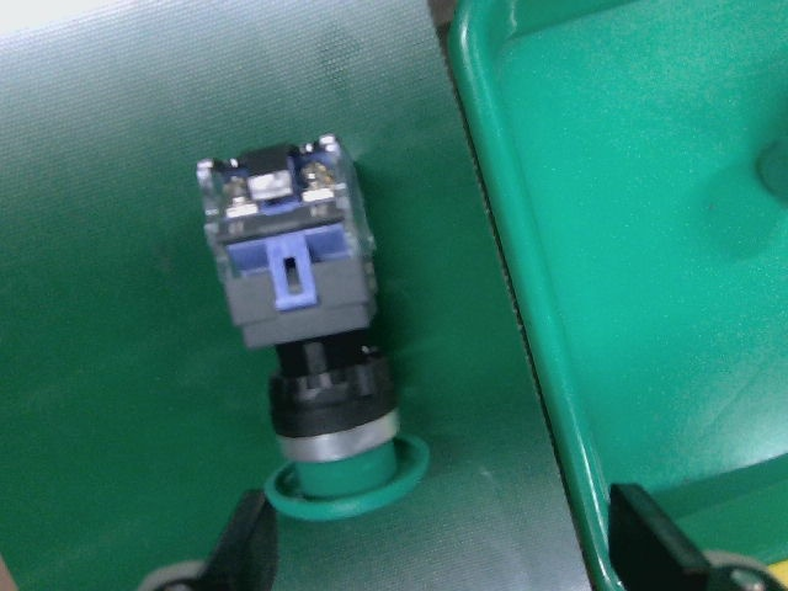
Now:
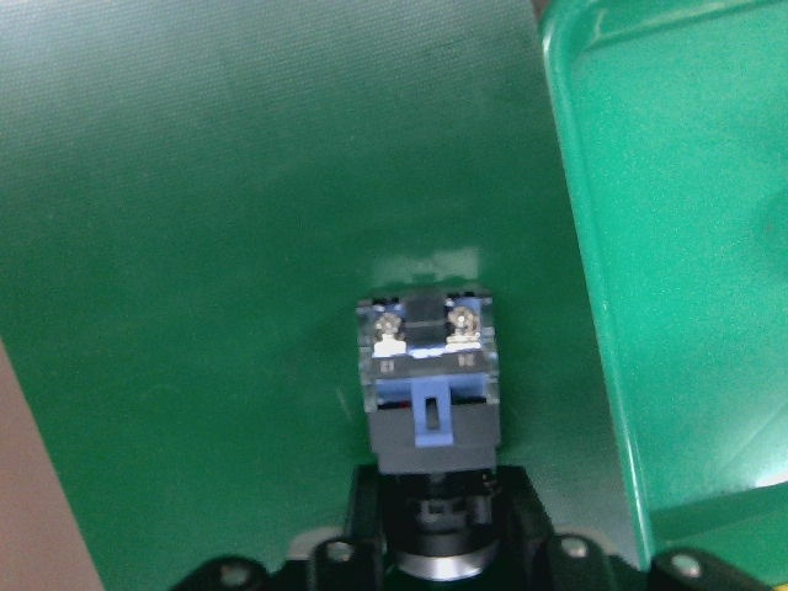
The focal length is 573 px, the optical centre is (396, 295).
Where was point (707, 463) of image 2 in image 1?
[668, 450]
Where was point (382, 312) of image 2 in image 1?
moved
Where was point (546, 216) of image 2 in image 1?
[451, 202]
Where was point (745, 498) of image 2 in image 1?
[711, 483]
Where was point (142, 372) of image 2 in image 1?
[53, 380]
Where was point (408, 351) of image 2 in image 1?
moved
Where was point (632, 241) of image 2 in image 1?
[573, 228]
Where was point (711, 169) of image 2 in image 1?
[648, 151]
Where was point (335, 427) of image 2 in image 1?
[253, 427]
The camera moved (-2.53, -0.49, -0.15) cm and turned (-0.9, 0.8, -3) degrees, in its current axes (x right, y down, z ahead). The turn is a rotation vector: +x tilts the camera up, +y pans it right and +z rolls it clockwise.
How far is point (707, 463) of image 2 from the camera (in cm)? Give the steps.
Same point in image 1: (668, 450)
Lens distortion: small
Corrected for the turn = (668, 450) rotated by (0.9, -0.8, 3) degrees = (649, 453)
Parallax in x = 649 - 707 = -58 px
Pixels from centre = 649 - 396 = 253 px
Depth = (focal length * move right - pixels from centre * move ahead) / parallax = (573 * (-2.53) - 253 * (-0.15)) / (-58) = (-1449.69 - (-37.95)) / (-58) = -1411.74 / (-58) = 24.3 cm
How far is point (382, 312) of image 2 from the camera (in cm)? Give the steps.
Same point in image 1: it moved, so can't triangulate
Depth ~ 13.5 cm
